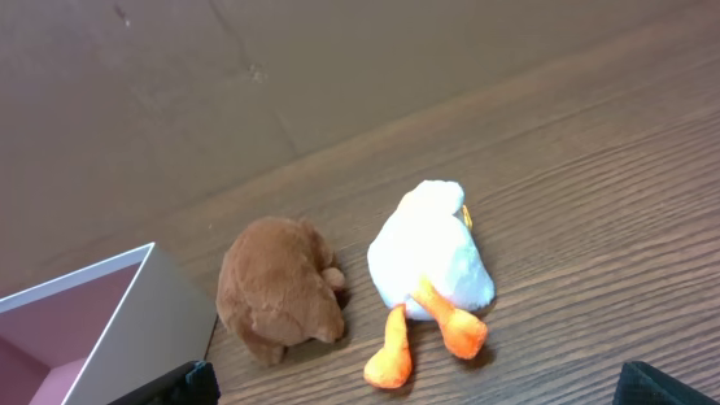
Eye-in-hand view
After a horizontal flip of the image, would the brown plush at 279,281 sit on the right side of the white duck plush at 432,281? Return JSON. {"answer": "yes"}
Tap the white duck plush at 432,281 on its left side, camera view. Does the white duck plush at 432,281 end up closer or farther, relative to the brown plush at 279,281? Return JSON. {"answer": "farther"}
